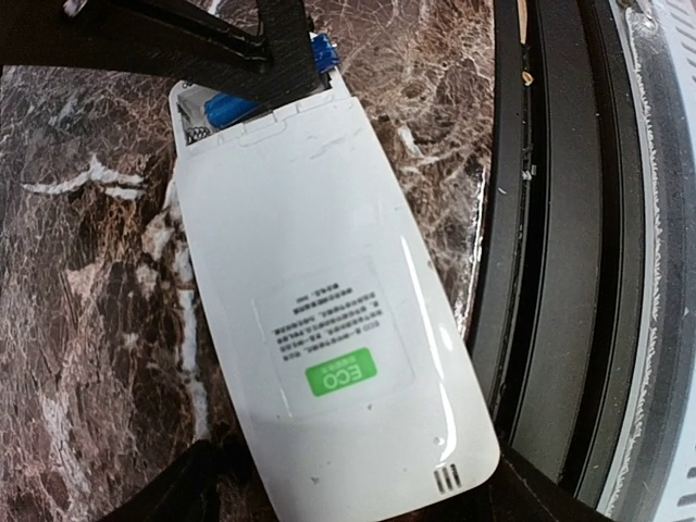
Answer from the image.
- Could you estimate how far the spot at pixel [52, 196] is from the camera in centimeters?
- Roughly 11.5 cm.
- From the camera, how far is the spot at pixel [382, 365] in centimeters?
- Roughly 8.0 cm.
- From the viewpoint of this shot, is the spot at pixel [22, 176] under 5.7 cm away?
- No.
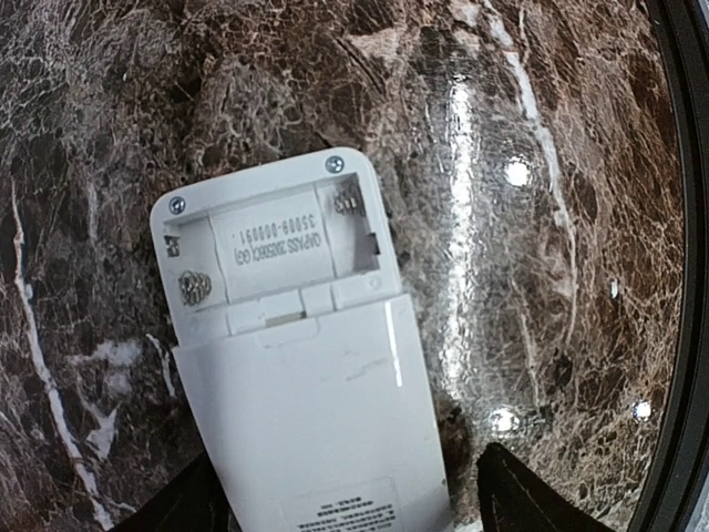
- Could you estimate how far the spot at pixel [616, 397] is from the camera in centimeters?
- Roughly 10.4 cm.
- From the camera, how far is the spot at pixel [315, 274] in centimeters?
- Roughly 9.0 cm.
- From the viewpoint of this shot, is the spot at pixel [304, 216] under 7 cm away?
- No.
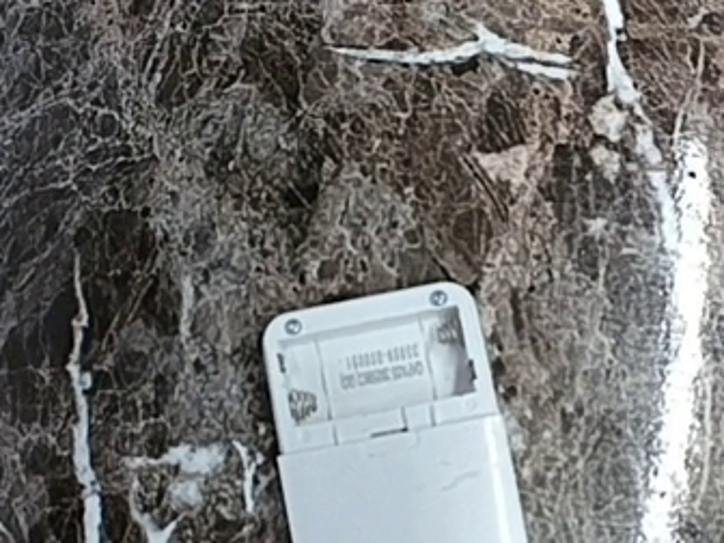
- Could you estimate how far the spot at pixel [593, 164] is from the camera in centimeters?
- Roughly 20.1 cm.
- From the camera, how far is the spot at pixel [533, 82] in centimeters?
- Roughly 20.9 cm.
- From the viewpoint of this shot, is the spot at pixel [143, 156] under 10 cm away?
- No.
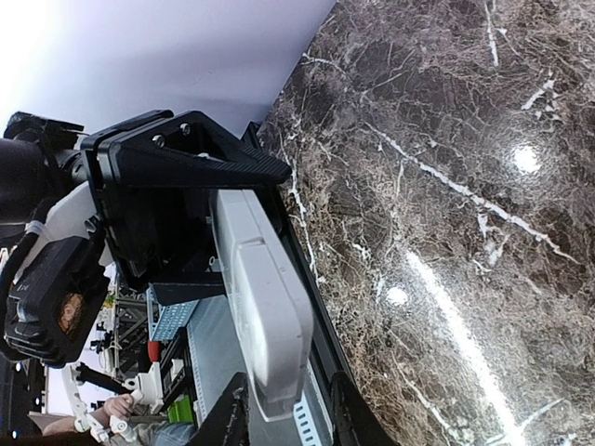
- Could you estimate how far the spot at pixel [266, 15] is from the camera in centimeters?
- Roughly 49.2 cm.
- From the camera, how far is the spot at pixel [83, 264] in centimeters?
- Roughly 11.5 cm.
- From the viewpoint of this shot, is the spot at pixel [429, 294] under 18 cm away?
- No.
